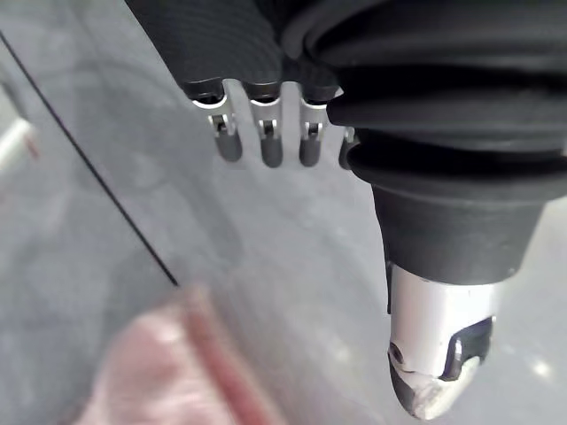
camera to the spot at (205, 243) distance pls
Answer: The spot at (205, 243) sits about 19.4cm away.
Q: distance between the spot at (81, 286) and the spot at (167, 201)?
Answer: It comes to 9.7cm.
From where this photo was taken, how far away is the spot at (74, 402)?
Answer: Estimated at 19.4cm.
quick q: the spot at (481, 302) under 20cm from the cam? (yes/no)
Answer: Yes.
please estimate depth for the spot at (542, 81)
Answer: 4.0cm, roughly.
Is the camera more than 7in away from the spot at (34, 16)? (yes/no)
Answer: Yes.
